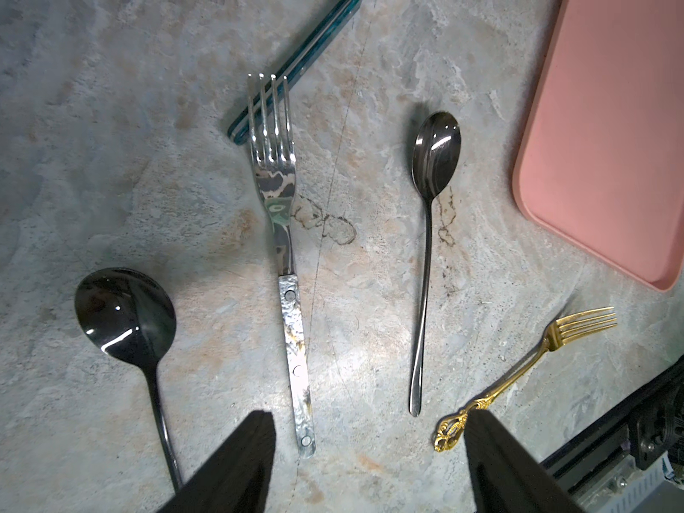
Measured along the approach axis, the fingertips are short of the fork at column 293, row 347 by 3.0 in.
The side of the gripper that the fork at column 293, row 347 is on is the left.
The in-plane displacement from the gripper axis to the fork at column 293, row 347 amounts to 1.9 in left and 1.6 in down.
